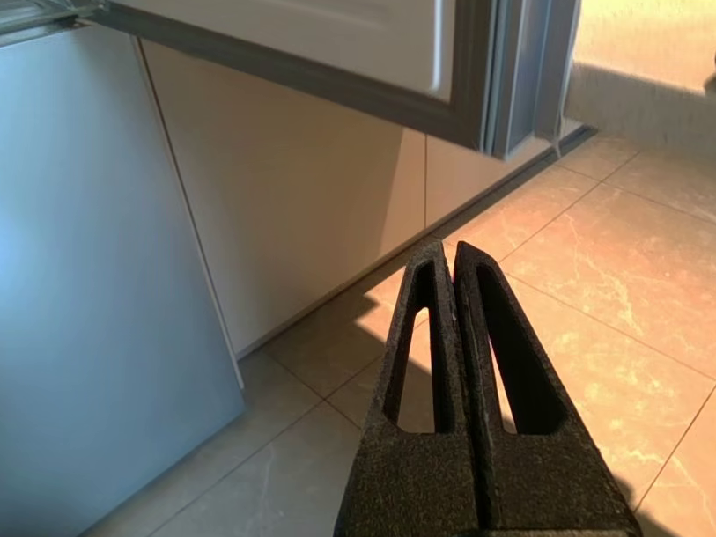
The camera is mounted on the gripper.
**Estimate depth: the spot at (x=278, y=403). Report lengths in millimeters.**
It's roughly 1207 millimeters from the lens.

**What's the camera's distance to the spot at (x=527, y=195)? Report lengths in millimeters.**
I'd say 1743 millimeters.

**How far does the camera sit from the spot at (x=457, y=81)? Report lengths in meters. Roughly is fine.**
About 0.35 meters.

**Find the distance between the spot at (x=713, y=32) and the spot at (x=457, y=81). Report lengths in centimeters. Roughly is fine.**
That's roughly 20 centimeters.

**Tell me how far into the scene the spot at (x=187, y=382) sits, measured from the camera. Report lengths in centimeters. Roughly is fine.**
That's 102 centimeters.

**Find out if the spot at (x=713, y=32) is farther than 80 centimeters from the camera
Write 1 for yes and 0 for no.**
0

